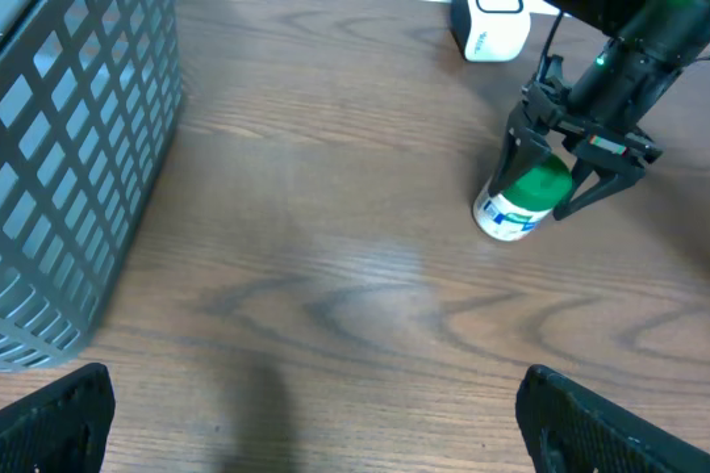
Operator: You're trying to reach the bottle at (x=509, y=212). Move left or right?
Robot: right
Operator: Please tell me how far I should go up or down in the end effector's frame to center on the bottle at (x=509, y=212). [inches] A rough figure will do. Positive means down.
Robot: 4
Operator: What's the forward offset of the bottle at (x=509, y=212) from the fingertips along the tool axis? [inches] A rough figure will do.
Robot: 13
